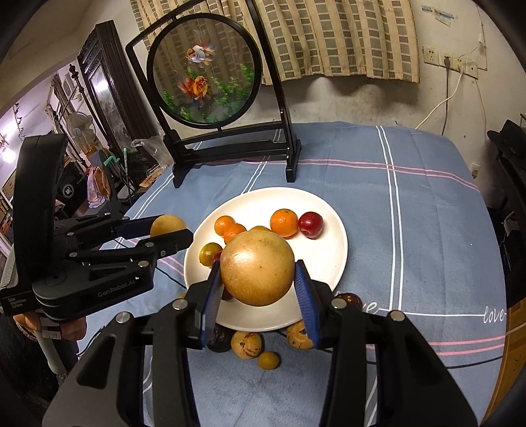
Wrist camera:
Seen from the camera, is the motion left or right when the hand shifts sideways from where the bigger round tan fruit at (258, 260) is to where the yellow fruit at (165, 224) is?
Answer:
left
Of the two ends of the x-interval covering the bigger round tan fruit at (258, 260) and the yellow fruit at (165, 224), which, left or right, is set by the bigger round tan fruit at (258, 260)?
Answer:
right
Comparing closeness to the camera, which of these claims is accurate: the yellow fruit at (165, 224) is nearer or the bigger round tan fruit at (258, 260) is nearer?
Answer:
the bigger round tan fruit is nearer
